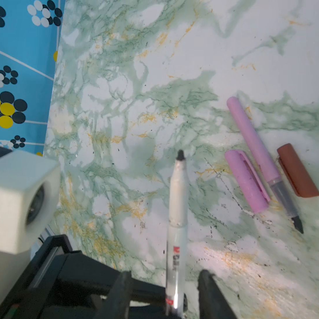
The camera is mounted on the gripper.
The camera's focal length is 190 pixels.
(1) Fingertips to the white housing at pixel [4, 196], what's the distance (centimeters)? Answer in JSON.
Solution: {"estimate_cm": 7.3}
